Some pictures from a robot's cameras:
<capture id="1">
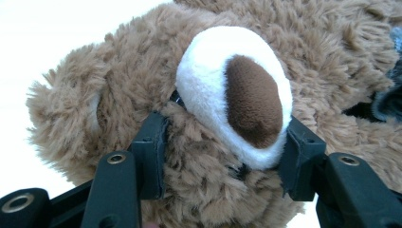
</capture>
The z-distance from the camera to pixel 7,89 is 17.8 centimeters.
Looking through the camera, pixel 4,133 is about 15.9 centimeters away.
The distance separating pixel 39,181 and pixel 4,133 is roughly 5.0 centimeters.
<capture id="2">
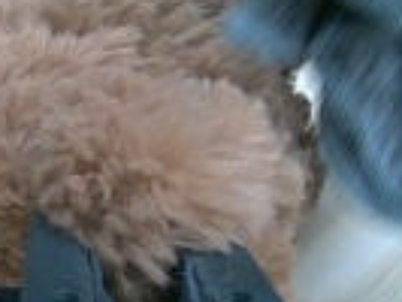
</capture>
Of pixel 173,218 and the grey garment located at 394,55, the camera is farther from the grey garment located at 394,55.
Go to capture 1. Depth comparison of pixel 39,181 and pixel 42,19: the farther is pixel 42,19.
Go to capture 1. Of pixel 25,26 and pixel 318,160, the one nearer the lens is pixel 318,160.
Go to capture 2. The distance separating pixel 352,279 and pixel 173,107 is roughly 19.9 centimeters.
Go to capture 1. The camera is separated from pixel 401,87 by 14.8 centimeters.
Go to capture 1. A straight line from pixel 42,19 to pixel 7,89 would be 8.9 centimeters long.
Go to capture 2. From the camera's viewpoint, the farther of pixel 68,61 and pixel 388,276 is pixel 388,276.
